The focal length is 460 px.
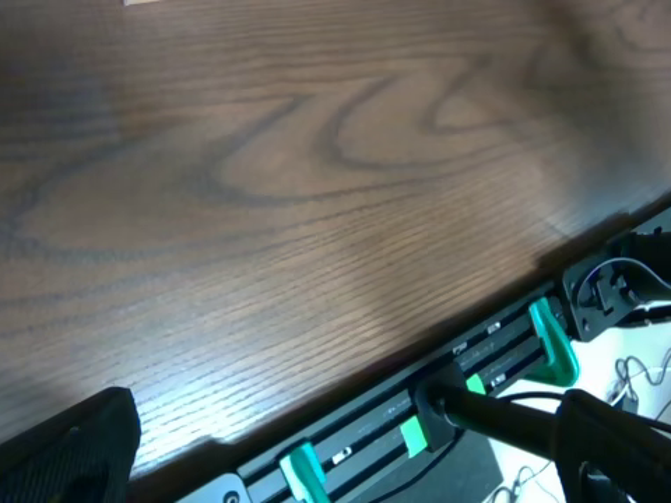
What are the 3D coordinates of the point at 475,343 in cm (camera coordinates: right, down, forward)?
(11.0, 7.2, 35.3)

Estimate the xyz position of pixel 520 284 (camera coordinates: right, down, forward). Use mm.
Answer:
(166, 29, 404)

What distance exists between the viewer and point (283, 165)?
1.038 feet

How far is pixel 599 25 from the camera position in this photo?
48.8 centimetres

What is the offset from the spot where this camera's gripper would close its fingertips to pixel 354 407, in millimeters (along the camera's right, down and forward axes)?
(12, 71, 209)

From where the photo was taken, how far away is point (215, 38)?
303 mm

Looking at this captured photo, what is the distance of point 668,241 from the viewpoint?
0.388 metres

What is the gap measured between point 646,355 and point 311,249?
1.278ft

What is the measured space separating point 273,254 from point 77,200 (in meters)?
0.120

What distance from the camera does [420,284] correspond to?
1.173 feet

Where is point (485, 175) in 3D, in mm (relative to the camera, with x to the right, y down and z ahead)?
(132, -67, 397)

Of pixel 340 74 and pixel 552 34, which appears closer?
pixel 340 74

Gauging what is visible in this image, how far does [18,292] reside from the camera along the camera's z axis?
0.245 m

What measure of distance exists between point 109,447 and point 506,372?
0.338m

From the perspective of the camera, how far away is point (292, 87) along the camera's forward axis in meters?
0.325

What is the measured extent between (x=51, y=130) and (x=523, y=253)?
37.2 cm

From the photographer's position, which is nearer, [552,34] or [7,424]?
[7,424]

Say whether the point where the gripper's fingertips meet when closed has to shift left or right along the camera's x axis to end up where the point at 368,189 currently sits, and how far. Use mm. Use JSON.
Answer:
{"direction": "right", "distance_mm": 25}

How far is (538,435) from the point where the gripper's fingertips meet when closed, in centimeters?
19.1

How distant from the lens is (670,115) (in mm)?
533

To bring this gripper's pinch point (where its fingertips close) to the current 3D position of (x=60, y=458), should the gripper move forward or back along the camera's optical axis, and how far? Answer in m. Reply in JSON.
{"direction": "back", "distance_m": 0.023}

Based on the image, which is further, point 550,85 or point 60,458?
point 550,85

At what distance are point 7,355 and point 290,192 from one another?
18.8 cm

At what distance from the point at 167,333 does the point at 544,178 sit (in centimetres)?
35.9

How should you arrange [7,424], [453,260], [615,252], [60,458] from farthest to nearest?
[615,252], [453,260], [7,424], [60,458]

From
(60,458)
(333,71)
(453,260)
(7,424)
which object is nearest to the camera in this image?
(60,458)

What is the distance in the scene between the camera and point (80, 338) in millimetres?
255
